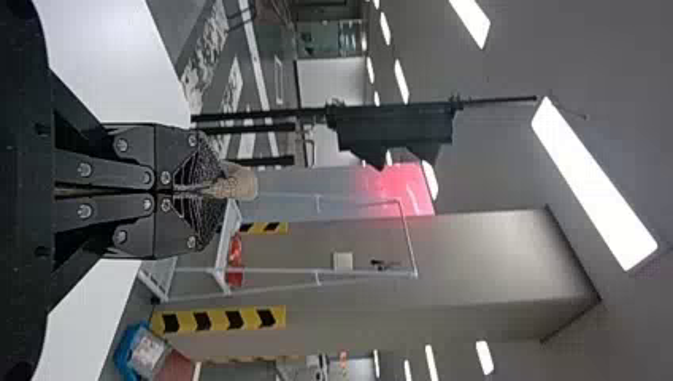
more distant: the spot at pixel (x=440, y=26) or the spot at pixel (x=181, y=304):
the spot at pixel (x=440, y=26)
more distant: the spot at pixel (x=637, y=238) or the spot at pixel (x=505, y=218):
the spot at pixel (x=505, y=218)
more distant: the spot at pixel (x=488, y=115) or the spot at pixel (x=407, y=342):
the spot at pixel (x=488, y=115)
